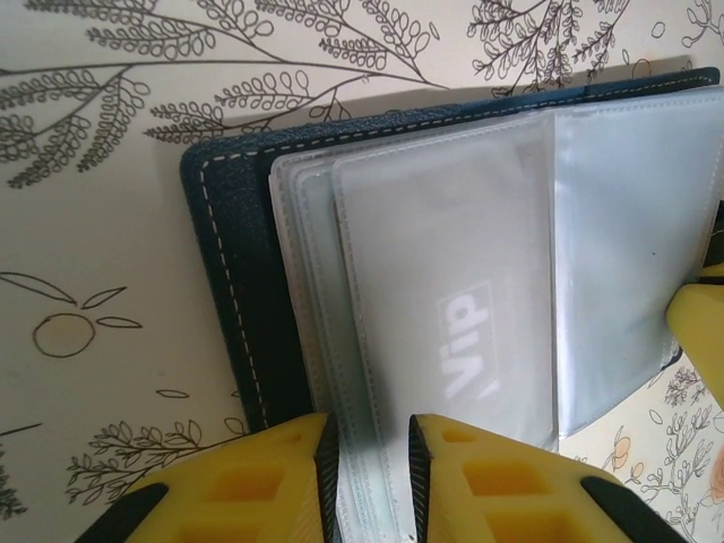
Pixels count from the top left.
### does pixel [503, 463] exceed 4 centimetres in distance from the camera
yes

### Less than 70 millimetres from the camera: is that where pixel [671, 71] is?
no

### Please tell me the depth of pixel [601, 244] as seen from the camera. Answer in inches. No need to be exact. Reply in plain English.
The distance from the camera to pixel [601, 244] is 5 inches.

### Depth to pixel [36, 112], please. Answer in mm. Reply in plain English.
Measured from the camera, pixel [36, 112] is 66 millimetres away.

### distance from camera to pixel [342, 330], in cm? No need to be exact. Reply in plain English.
Looking through the camera, pixel [342, 330] is about 9 centimetres away.

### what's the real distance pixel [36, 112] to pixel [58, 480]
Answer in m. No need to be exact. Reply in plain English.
A string stretched from pixel [36, 112] to pixel [58, 480] would measure 0.06 metres.

